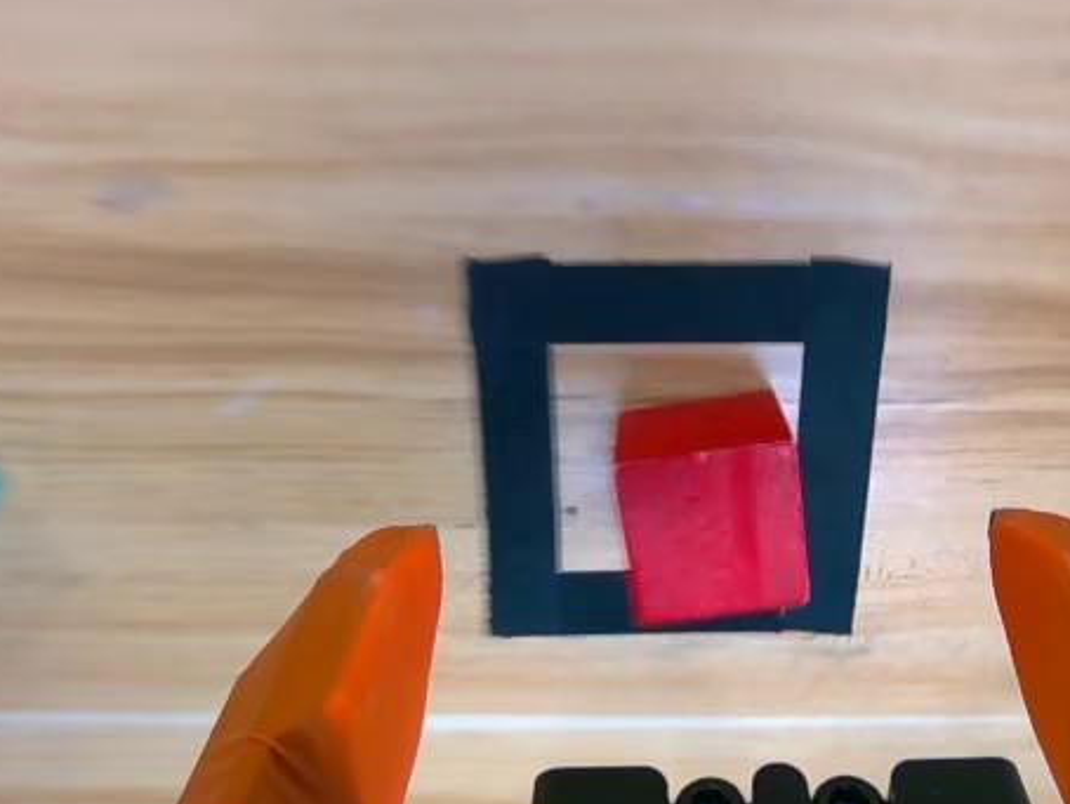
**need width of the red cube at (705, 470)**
3.9 cm

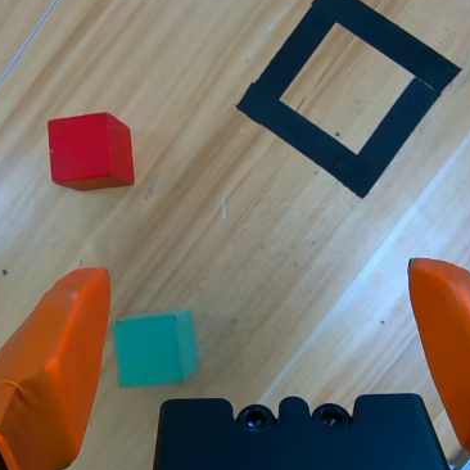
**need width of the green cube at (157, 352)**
5.0 cm

